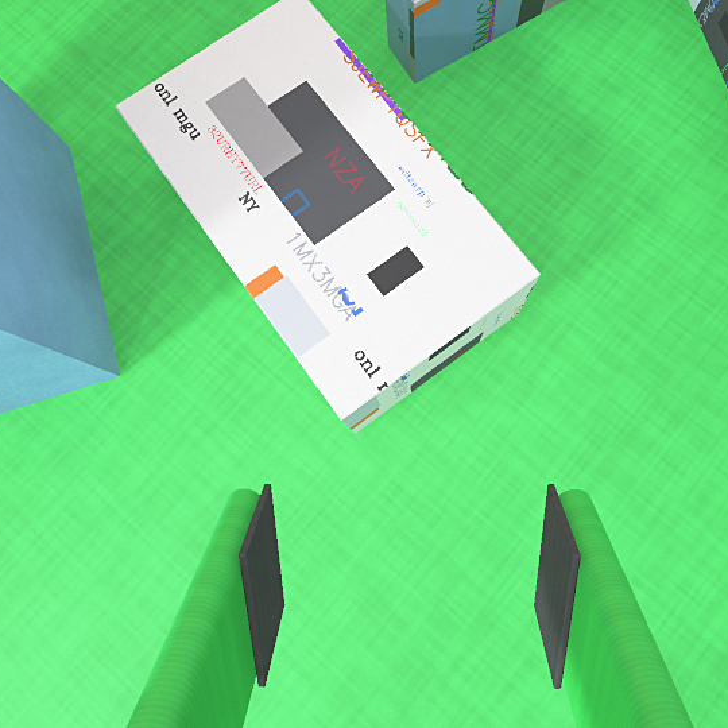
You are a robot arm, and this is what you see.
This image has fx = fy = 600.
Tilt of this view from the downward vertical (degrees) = 13
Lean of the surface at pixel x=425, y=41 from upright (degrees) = 0
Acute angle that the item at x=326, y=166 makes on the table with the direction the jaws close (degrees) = 53
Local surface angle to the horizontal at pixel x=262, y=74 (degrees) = 0
